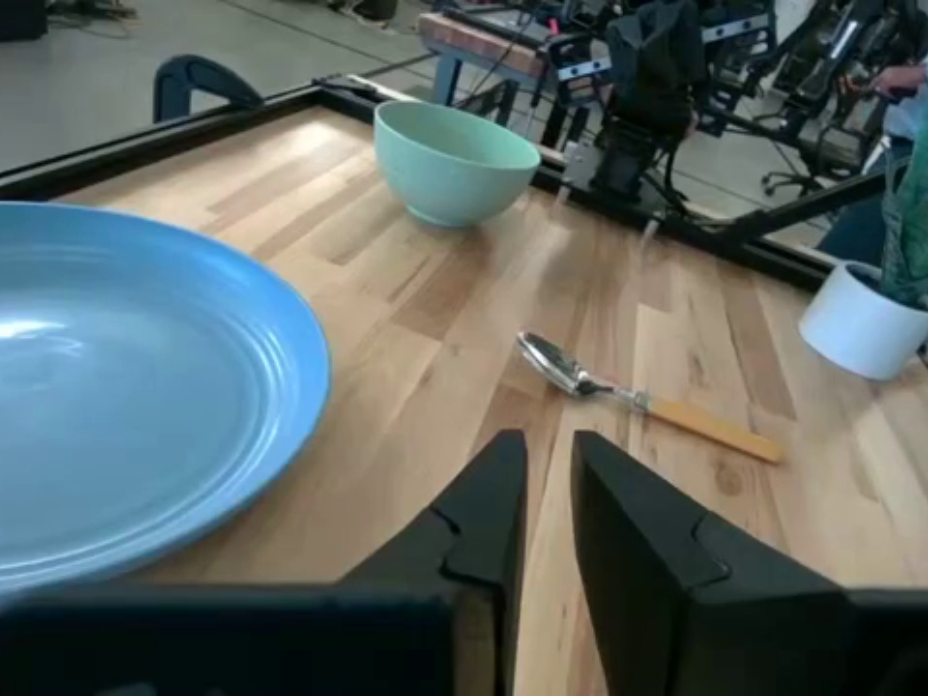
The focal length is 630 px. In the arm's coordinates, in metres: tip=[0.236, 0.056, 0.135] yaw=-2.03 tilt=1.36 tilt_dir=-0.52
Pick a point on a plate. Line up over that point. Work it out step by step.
Plate: at (53, 387)
Where the gripper would land: below the image
Gap right in the image ~ -0.183 m
Gap up in the image ~ 0.149 m
Image right, in the arm's axes = (cos(yaw), sin(yaw)) = (cos(-2.03), sin(-2.03)) = (-0.443, -0.896)
Image up, in the arm's axes = (-sin(yaw), cos(yaw)) = (0.896, -0.443)
Move = gap right * image right + gap up * image up = -0.183 * (-0.443, -0.896) + 0.149 * (0.896, -0.443) = (0.215, 0.098) m
Goal = tip + move = (0.236, 0.056) + (0.215, 0.098) = (0.451, 0.154) m
Distance to move = sqrt(0.215**2 + 0.098**2) = 0.236 m
Lined up already (within 0.02 m)? 0.236 >= 0.02, so no
